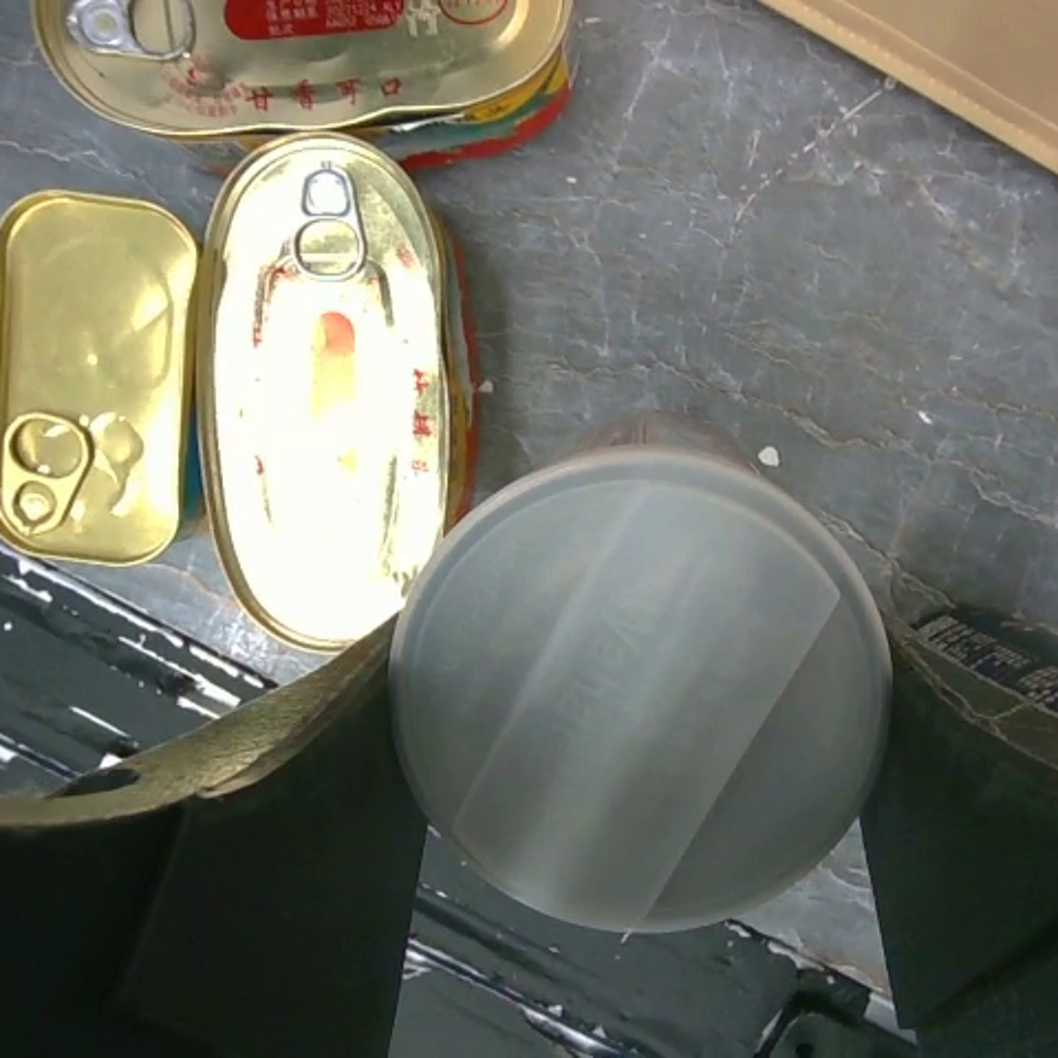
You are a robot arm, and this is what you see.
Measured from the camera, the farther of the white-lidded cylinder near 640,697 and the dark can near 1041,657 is the dark can.
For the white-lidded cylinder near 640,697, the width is 66 millimetres.
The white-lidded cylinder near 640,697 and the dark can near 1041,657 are 158 millimetres apart.
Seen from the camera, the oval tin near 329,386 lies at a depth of 246 millimetres.
